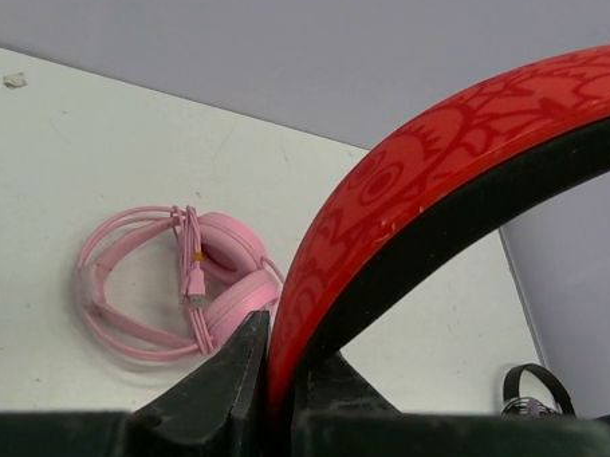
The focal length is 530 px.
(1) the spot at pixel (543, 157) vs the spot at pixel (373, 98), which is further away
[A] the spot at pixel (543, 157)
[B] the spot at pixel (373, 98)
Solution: [B] the spot at pixel (373, 98)
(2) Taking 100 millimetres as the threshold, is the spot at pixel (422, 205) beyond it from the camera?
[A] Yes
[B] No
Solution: [B] No
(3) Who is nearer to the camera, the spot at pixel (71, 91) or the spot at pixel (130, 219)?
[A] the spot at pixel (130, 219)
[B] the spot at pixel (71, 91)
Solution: [A] the spot at pixel (130, 219)
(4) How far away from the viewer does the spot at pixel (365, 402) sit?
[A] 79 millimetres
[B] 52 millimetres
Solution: [A] 79 millimetres
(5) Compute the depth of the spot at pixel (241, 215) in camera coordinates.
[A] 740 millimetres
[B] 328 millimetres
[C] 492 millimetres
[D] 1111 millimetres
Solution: [A] 740 millimetres
